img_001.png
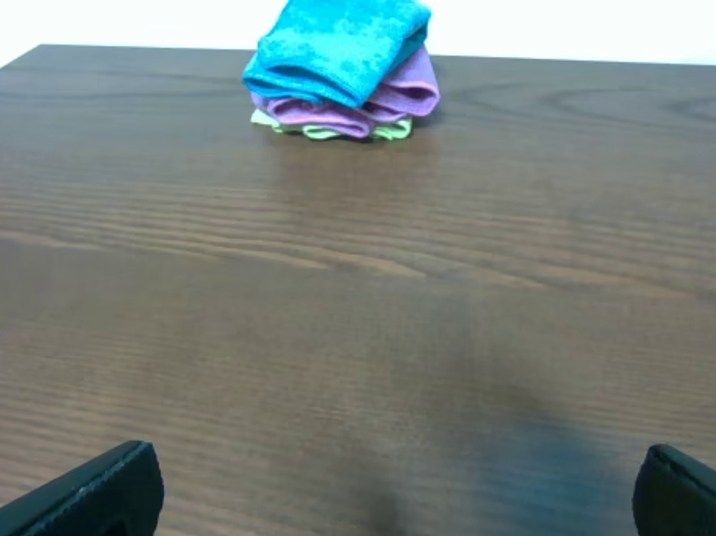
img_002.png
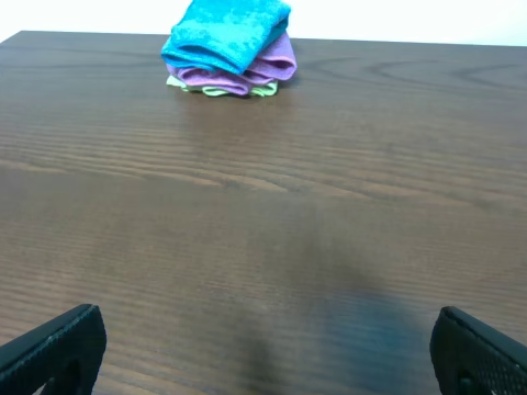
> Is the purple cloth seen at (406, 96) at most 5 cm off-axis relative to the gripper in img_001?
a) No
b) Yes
b
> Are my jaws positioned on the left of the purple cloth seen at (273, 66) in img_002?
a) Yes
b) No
a
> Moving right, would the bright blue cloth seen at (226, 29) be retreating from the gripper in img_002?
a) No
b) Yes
a
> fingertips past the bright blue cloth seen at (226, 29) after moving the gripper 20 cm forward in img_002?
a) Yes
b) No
b
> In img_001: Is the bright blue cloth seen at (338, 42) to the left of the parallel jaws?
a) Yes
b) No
a
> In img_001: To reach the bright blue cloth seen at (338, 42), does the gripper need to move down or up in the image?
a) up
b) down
a
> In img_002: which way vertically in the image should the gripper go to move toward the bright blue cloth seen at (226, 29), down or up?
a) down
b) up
b
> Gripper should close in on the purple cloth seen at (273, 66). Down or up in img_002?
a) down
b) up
b
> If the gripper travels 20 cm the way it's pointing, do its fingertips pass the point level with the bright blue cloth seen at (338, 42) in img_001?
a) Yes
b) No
b
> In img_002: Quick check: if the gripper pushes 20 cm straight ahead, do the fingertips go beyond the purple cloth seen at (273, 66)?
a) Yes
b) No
b
